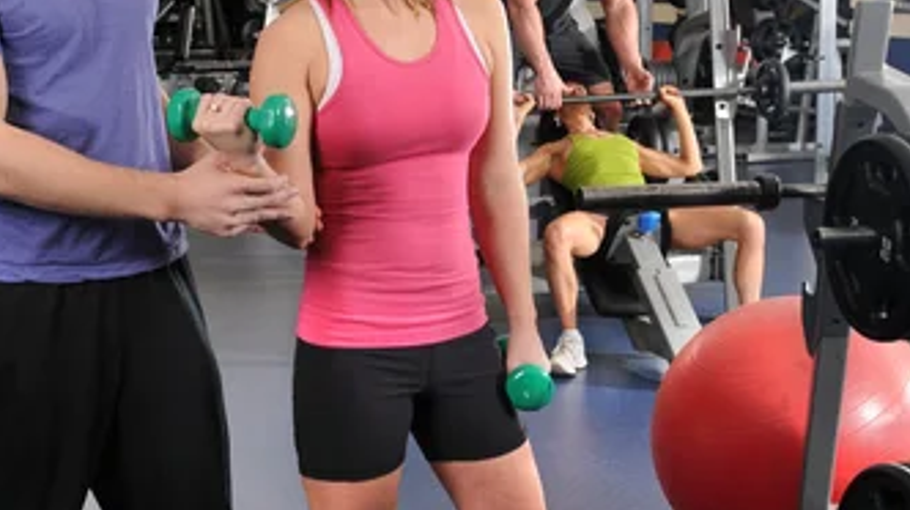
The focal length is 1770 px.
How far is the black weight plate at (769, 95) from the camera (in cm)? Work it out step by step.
Edges: (771, 58), (773, 125)
Real size ~ 15.7 cm
Size in pixels = sqrt((773 - 771)**2 + (125 - 58)**2) = 67 px
Distance = focal length * real size / size in pixels = 1770 * 15.7 / 67 = 414.8 cm
